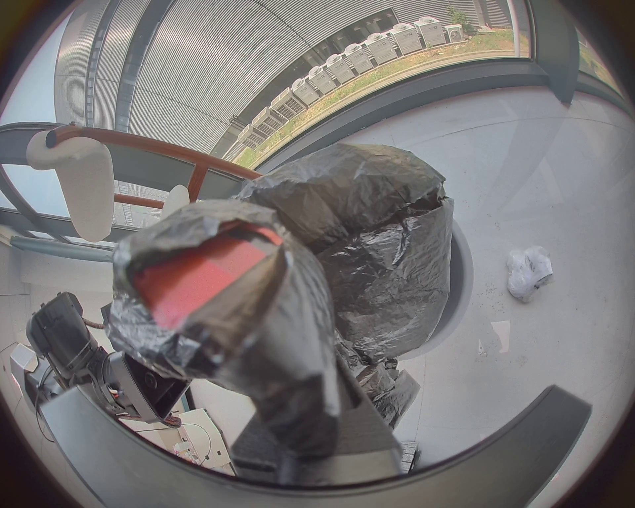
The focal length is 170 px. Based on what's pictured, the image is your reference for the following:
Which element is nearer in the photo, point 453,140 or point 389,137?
point 453,140

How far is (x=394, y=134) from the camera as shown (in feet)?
1.423

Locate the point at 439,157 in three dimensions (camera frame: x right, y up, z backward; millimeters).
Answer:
(322, 257, -356)

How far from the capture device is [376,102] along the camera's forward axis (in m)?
0.419

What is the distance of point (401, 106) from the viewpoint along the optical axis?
0.393 meters

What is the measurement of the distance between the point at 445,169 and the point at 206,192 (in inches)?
37.88

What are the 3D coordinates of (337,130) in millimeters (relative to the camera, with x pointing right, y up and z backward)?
(72, 431, -513)

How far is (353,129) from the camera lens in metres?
0.506

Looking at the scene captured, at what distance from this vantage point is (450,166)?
338mm

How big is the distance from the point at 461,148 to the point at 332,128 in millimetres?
413

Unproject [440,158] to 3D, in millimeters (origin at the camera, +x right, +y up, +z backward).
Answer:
(324, 254, -354)

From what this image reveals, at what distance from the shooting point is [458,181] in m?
0.326

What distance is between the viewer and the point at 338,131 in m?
0.519

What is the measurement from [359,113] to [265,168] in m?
0.486

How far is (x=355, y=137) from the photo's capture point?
1.702 feet

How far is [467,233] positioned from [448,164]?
0.610ft

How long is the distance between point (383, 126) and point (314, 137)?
10.01 inches

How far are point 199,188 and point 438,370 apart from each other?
2.332 feet

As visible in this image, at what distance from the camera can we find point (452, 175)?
0.335 meters
